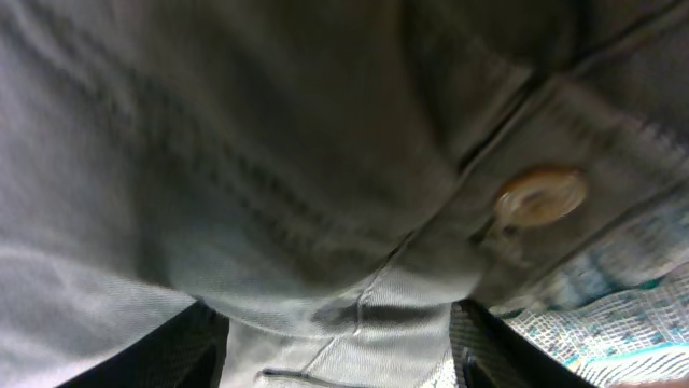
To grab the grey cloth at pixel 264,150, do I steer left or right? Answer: left
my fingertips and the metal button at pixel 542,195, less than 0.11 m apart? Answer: yes
